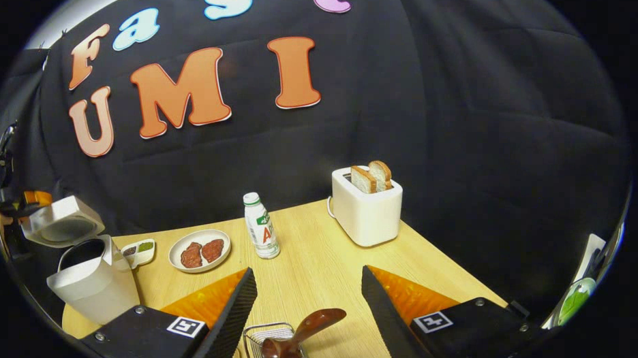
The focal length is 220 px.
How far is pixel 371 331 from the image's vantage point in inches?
10.78

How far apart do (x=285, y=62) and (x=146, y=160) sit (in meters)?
0.645

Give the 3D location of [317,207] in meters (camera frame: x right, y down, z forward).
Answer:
(-0.005, 0.107, 0.724)

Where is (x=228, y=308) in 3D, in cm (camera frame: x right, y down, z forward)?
(-4.4, 7.6, 8.5)

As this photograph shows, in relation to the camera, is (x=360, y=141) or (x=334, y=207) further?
(x=360, y=141)

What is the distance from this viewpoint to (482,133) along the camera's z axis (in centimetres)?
61.9

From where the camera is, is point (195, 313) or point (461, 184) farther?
point (461, 184)

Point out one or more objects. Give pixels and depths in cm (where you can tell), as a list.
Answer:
- wire chopstick holder (255,348)
- small milk bottle (260,226): 46.1 cm
- small sauce dish (139,252): 50.0 cm
- white rice cooker (88,279)
- wooden table (330,252): 50.2 cm
- white toaster (367,211): 45.0 cm

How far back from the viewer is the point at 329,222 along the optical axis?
24.74 inches

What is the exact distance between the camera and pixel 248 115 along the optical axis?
2.222 feet

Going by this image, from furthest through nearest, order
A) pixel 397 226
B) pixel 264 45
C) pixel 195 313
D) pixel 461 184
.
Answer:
1. pixel 461 184
2. pixel 264 45
3. pixel 397 226
4. pixel 195 313

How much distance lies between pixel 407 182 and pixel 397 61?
0.613m

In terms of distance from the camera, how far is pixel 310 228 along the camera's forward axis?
0.613 m

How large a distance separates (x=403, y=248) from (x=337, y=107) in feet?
1.895

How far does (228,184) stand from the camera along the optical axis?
74.0 centimetres

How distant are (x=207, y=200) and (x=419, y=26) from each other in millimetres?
1252

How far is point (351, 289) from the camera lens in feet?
1.247

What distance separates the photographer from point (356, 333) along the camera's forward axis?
0.900 feet
